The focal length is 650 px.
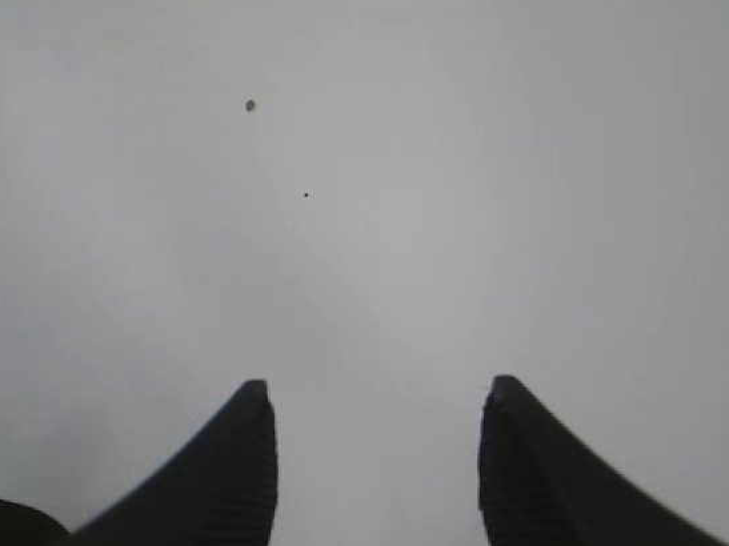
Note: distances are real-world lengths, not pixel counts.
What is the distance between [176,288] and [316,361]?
86 millimetres

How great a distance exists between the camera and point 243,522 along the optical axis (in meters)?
0.09

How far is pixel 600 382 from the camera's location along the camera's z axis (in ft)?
1.31

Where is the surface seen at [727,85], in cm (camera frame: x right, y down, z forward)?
(23.8, -12.3, 42.4)

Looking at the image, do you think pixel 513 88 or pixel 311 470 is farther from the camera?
pixel 513 88

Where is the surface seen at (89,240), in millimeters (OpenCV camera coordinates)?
(-144, -17, 349)

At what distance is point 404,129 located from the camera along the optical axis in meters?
0.38

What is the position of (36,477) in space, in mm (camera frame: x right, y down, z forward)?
(-165, 103, 339)

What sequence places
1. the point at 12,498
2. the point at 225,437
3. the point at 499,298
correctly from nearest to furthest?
the point at 225,437 → the point at 12,498 → the point at 499,298

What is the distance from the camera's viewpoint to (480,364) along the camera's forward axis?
15.15 inches

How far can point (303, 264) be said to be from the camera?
1.209 feet

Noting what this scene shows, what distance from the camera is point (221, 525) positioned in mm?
82

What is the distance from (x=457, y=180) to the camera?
387mm

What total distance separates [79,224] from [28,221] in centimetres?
2.4

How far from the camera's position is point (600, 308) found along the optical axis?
0.40m

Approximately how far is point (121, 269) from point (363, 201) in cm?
13.6

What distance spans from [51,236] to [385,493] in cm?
22.7

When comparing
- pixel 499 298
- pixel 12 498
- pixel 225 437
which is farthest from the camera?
pixel 499 298

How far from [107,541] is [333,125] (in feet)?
1.06

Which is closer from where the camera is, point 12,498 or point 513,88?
point 12,498

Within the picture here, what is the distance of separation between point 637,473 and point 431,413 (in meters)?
0.14

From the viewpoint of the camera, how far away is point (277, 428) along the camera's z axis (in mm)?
362

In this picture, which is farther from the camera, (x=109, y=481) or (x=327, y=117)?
(x=327, y=117)
